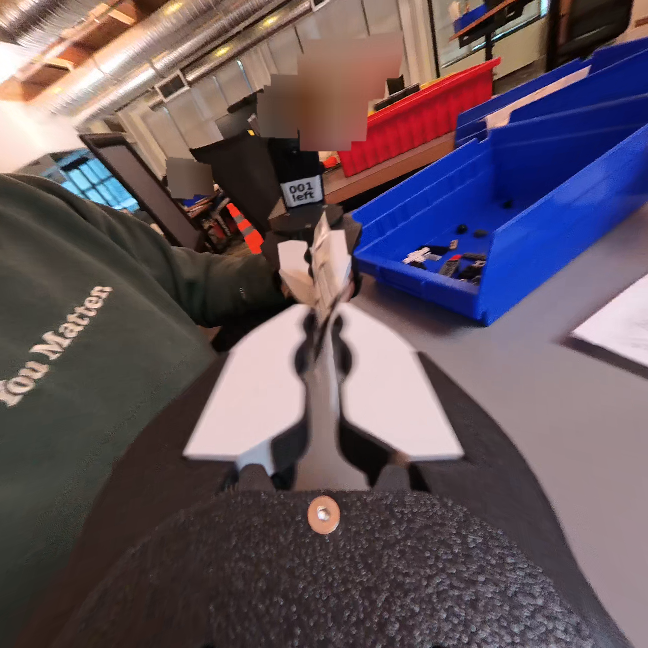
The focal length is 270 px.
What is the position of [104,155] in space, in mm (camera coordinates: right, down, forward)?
(-477, -367, 592)

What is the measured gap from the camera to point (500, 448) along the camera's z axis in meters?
0.065

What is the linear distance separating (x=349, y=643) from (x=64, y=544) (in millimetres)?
222

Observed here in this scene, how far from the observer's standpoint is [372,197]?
745 mm

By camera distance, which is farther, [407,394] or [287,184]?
[287,184]

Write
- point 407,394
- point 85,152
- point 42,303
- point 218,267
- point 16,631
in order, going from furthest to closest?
point 85,152 → point 218,267 → point 42,303 → point 16,631 → point 407,394

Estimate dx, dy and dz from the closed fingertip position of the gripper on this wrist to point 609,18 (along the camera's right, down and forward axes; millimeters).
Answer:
(2740, -2920, 2463)

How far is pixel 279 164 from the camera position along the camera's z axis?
248 millimetres

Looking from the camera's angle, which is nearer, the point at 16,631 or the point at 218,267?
the point at 16,631

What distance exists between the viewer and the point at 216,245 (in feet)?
14.654

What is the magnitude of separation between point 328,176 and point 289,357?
98.5 centimetres

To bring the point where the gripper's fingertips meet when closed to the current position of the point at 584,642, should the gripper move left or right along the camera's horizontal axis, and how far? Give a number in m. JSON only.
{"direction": "right", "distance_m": 0.036}

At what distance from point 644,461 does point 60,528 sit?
34.1 centimetres

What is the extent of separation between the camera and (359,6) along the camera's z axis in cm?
488.2

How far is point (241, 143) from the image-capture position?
119.8 centimetres

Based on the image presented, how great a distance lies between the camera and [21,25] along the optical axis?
2572 mm

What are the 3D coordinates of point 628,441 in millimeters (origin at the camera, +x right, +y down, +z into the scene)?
(180, 70, 160)

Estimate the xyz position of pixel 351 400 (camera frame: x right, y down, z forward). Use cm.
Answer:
(0.8, 2.2, 7.7)

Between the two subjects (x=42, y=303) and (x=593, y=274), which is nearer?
(x=42, y=303)

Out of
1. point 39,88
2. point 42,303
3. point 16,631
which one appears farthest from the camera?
point 39,88

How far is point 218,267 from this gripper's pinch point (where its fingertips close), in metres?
0.334

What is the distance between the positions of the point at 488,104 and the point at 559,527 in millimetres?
822

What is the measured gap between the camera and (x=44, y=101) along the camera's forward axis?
419.4 cm

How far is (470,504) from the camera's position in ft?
0.179

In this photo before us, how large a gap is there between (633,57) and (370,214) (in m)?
0.479

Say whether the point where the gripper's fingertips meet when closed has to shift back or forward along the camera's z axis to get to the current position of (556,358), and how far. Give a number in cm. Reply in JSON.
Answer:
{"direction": "forward", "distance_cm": 7.0}

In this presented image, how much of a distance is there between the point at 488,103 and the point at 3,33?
14.855 ft
